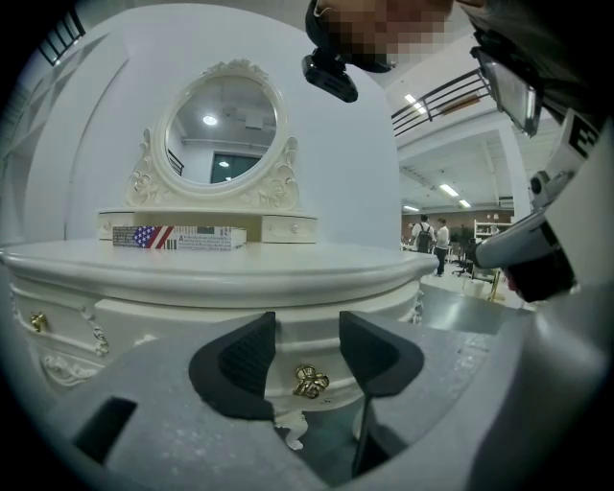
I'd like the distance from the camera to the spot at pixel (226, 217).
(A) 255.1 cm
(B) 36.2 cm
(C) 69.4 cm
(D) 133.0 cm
(B)
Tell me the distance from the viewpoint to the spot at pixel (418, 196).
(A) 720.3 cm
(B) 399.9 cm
(B)
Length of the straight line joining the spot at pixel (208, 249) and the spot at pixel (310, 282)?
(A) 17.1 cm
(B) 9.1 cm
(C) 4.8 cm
(A)
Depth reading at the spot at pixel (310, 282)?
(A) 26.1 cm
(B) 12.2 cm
(B)
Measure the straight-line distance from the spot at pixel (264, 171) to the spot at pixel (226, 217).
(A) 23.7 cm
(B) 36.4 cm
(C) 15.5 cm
(A)
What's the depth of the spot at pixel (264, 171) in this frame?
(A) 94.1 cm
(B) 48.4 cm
(B)
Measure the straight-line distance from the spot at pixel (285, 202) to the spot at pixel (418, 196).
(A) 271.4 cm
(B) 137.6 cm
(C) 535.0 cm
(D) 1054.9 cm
(C)
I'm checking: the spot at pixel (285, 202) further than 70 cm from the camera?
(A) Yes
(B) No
(B)
